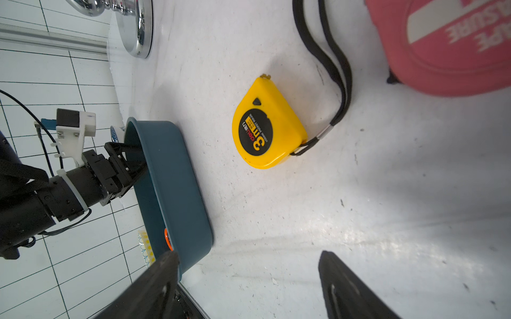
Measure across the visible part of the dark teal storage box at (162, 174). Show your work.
Actual span ≈ 21.0 cm
Edges: (146, 121), (190, 267)
Apparent span = √((190 - 146)² + (267 - 121)²) = 152 px
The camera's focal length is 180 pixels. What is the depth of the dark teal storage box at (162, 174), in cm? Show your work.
Depth = focal length × actual span / apparent span = 180 × 21.0 / 152 = 24.9 cm
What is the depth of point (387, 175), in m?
0.106
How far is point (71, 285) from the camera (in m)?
0.554
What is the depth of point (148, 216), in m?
0.365
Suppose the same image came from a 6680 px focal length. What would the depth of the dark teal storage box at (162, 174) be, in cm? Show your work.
Depth = focal length × actual span / apparent span = 6680 × 21.0 / 152 = 922.9 cm
